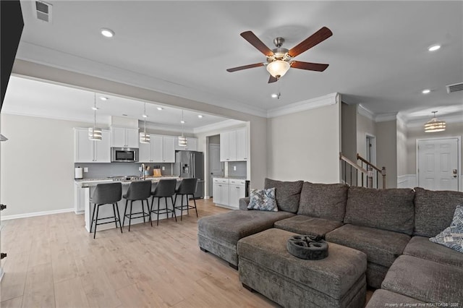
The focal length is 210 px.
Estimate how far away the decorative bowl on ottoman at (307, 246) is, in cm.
185.5
